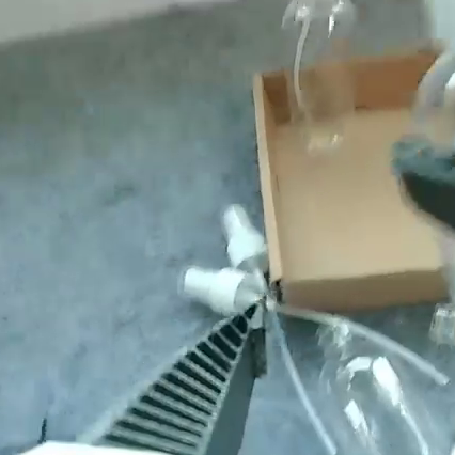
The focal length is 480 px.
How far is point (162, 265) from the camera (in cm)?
29.0
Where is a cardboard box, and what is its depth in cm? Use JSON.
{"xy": [350, 249], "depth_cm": 27.9}
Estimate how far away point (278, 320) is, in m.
0.262
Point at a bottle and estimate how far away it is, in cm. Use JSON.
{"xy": [319, 14], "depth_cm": 24.4}
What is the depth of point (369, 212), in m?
0.291
